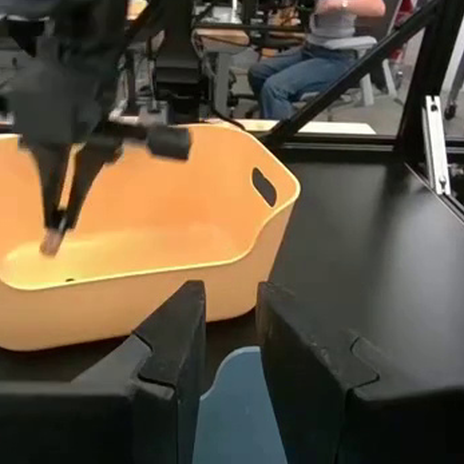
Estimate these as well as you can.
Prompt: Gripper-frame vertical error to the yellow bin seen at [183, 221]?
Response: Down 0.114 m

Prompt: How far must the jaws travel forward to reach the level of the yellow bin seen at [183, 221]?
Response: Roughly 0.396 m

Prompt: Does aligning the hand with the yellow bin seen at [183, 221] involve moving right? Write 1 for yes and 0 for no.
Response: 0

